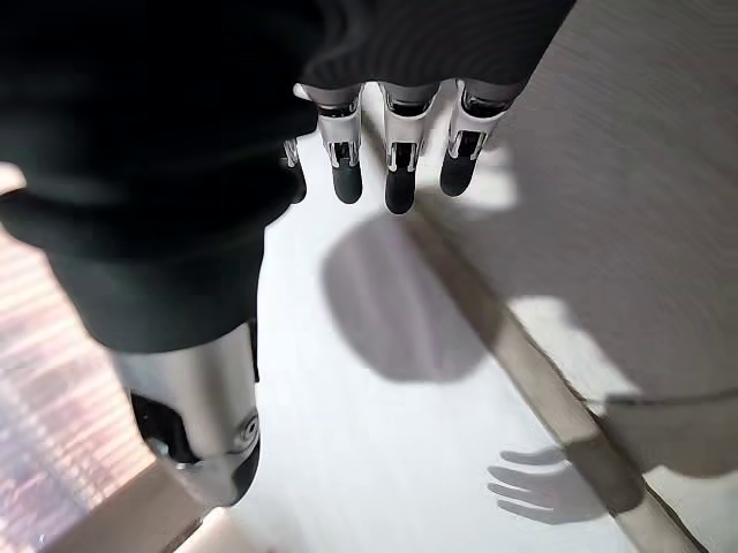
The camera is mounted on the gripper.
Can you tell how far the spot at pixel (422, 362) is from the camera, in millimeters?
Approx. 322 mm
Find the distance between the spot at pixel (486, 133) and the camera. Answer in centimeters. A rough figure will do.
Approx. 13 cm
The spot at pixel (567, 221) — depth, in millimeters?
Approx. 236 mm
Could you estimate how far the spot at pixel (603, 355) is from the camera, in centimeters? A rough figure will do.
Approx. 26 cm
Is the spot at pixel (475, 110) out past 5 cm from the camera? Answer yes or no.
Yes
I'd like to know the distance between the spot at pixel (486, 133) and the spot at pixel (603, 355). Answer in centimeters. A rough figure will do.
Approx. 20 cm
